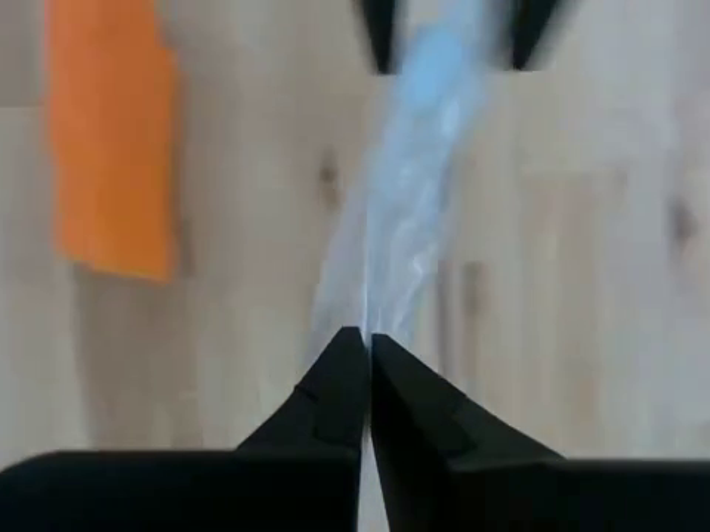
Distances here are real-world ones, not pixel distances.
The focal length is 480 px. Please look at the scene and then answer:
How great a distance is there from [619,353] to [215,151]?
0.753 feet

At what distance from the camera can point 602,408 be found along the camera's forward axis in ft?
0.850

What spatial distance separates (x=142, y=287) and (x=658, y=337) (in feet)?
0.867

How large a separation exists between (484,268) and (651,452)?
0.139 meters

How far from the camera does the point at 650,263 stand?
26.0cm

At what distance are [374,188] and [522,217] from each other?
77mm

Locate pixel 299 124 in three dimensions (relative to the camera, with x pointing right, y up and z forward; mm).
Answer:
(-26, 66, 223)

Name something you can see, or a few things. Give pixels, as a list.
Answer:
- strip (416,178)

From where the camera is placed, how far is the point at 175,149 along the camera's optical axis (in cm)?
21.1

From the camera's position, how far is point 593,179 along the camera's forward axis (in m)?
0.252

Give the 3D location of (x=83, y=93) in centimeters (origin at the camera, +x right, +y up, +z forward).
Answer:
(-9.6, 6.1, 16.2)

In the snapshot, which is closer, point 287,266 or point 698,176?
point 287,266

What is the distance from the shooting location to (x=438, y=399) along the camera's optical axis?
2.88 inches

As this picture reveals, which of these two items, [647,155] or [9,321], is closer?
[9,321]

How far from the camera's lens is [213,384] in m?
0.221

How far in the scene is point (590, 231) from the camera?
0.253m

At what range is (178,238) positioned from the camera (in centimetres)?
21.5
